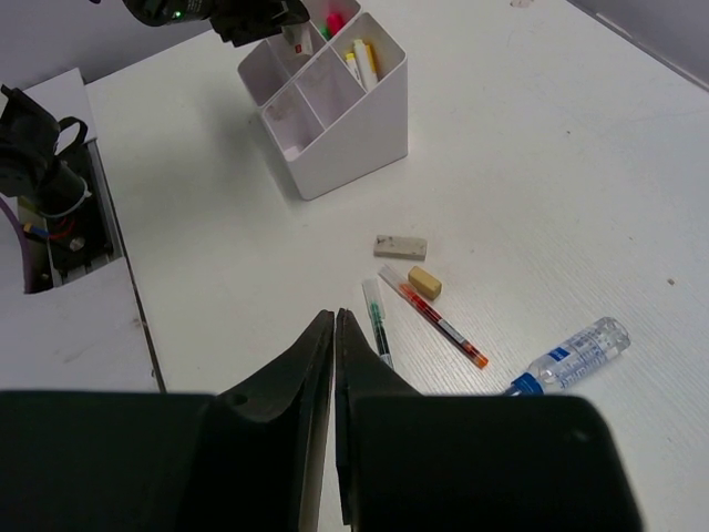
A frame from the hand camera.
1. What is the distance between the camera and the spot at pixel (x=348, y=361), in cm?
9.8
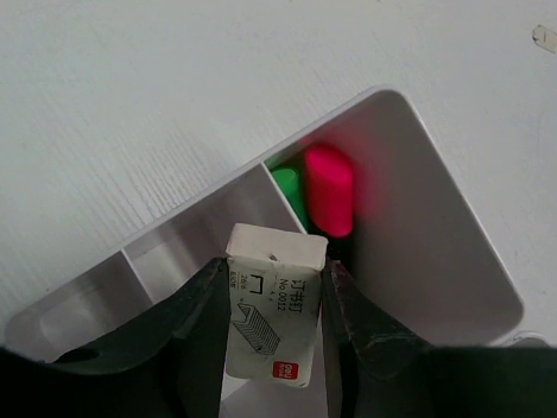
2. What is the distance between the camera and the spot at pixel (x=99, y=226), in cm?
24.0
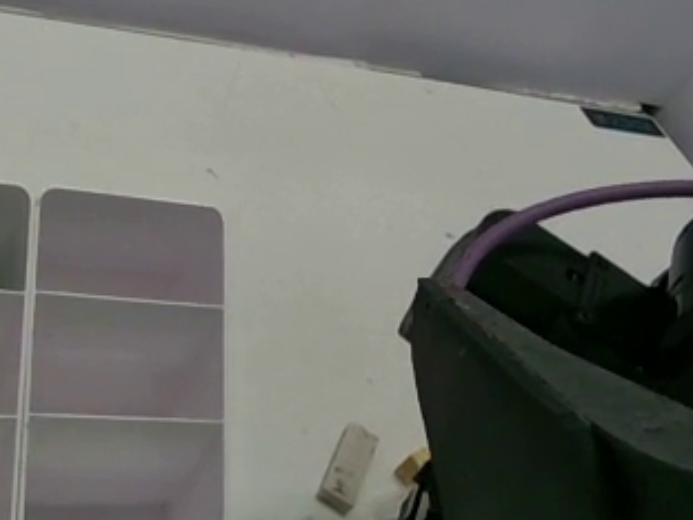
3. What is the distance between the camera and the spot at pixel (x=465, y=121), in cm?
87.6
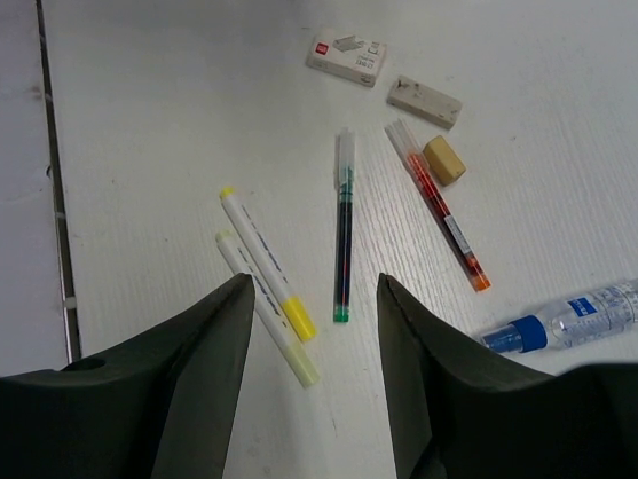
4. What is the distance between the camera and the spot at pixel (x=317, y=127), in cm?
34.4
